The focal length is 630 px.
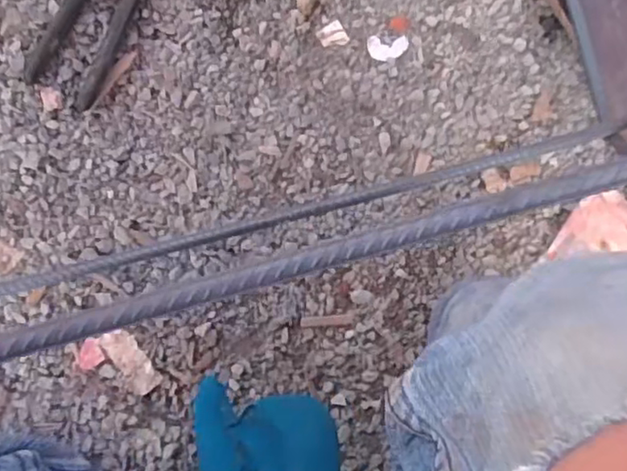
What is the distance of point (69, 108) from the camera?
1.591 ft

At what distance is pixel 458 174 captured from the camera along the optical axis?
0.55 metres

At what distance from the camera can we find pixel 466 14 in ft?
1.75

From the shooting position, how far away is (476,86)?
545 millimetres

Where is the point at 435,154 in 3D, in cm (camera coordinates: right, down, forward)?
(10.5, -7.1, 54.5)

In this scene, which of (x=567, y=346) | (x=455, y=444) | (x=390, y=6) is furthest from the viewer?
(x=390, y=6)

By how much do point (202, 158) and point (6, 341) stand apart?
11.98 inches

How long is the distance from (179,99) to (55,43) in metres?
0.11

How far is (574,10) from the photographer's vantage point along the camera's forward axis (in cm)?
51.2

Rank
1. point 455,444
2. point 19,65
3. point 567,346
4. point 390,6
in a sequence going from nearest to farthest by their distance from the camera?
point 567,346
point 455,444
point 19,65
point 390,6

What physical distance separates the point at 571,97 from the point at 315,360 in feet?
1.04

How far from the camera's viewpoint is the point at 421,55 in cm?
53.1

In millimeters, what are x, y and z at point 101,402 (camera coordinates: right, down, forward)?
(-172, 135, 511)

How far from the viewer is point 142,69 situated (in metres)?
0.49

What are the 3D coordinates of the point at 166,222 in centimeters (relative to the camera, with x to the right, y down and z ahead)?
(-12.1, -1.1, 51.0)

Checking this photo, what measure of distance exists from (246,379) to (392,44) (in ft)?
1.01

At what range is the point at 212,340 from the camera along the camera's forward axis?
0.53 metres

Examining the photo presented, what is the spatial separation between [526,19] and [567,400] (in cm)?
44.8

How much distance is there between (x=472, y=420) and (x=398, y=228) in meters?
0.07

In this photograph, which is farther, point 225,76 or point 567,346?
point 225,76

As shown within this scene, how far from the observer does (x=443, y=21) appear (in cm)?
53.3

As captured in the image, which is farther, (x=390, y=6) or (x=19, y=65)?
(x=390, y=6)
